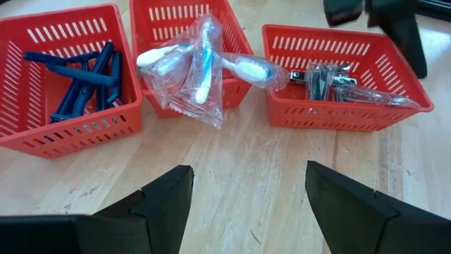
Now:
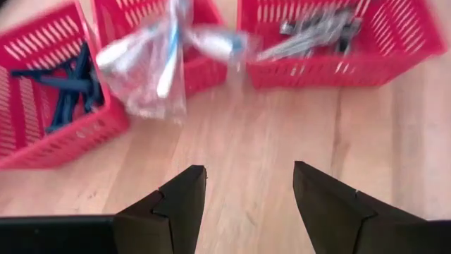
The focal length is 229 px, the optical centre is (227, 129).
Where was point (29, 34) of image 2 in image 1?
[58, 22]
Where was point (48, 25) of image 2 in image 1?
[80, 18]
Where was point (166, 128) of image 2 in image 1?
[178, 137]
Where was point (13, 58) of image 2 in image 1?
[31, 40]
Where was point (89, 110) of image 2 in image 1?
[108, 104]
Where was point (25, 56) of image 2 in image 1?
[44, 41]
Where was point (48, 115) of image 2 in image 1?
[53, 103]
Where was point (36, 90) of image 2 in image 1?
[45, 77]
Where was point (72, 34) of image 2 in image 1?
[100, 32]
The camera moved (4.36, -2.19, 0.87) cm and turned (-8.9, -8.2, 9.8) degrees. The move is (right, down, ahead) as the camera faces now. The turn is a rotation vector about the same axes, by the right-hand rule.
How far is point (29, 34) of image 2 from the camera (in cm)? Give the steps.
Same point in image 1: (58, 22)
Lens distortion: small
Corrected for the turn = (58, 22) rotated by (8.9, 8.2, -9.8) degrees = (76, 17)
Disparity in x = 76 − 29 = 47 px
Pixels from centre = 76 − 227 = -151 px
Depth = (focal length × move right − pixels from centre × move ahead) / disparity = (229 × 4.36 − (-151) × 0.87) / 47 = (998.44 − (-131.37)) / 47 = 1129.81 / 47 = 24.0 cm
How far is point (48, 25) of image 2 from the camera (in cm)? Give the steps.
Same point in image 1: (80, 18)
Lens distortion: small
Corrected for the turn = (80, 18) rotated by (8.9, 8.2, -9.8) degrees = (94, 7)
Disparity in x = 94 − 48 = 46 px
Pixels from centre = 94 − 227 = -133 px
Depth = (focal length × move right − pixels from centre × move ahead) / disparity = (229 × 4.36 − (-133) × 0.87) / 46 = (998.44 − (-115.71)) / 46 = 1114.15 / 46 = 24.2 cm
